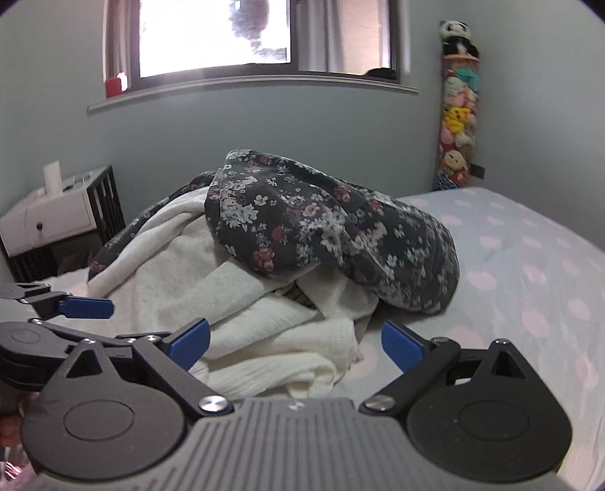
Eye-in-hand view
Is the point at x=305, y=135 at a shallower depth than the point at x=400, y=289? True or false? false
Is the point at x=132, y=135 at a shallower depth than the point at x=357, y=25? True or false? true
Is the point at x=222, y=372 at a shallower depth than the point at x=458, y=314? True or false? true
Any idea how far the point at x=305, y=135 is from the point at x=400, y=289? Use cm. A rough figure will do. 133 cm
Checking: how far is the point at x=152, y=286 from my camera right now? Use cm. A rough figure will do. 33 cm
what's the real distance the point at x=152, y=286 to the point at x=132, y=135
Use cm. A rough figure will do. 118 cm
Determine the distance from the point at x=357, y=25 to the point at x=458, y=314. Use cm. A rough figure will do. 216 cm
